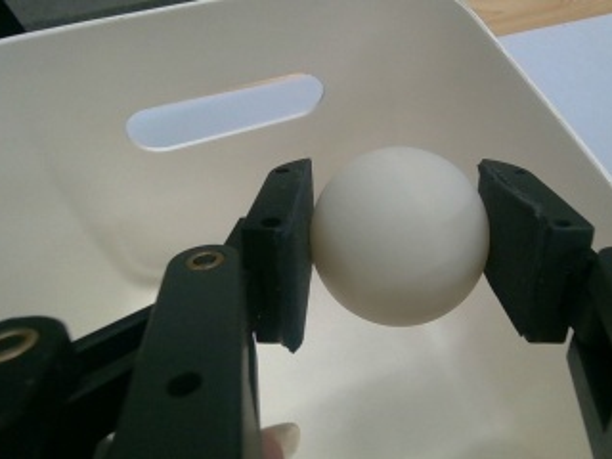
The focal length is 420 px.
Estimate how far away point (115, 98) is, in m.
0.149
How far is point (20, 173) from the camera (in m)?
0.150
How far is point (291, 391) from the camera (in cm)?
21.5
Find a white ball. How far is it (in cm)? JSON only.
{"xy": [398, 232], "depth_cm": 9.6}
